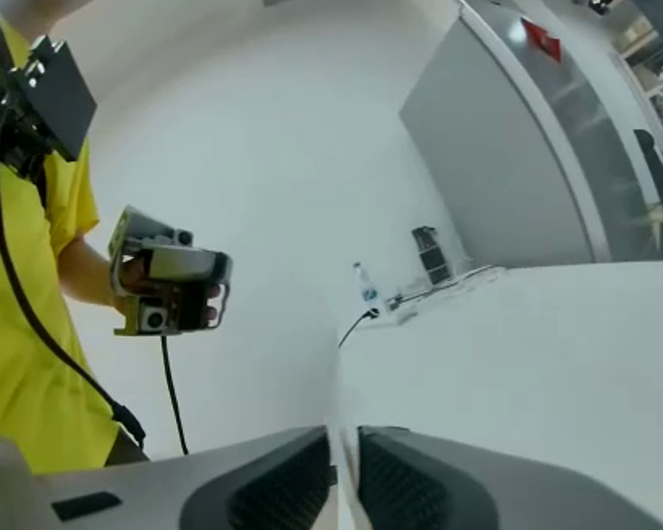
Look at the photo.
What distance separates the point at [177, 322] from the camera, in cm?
25.2 cm
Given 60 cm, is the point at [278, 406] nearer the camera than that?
nope
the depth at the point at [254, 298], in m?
1.019 m
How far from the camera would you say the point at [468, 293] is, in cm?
65.2 cm
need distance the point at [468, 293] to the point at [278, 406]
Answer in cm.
90.2 cm
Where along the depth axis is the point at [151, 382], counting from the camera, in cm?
94.4 cm
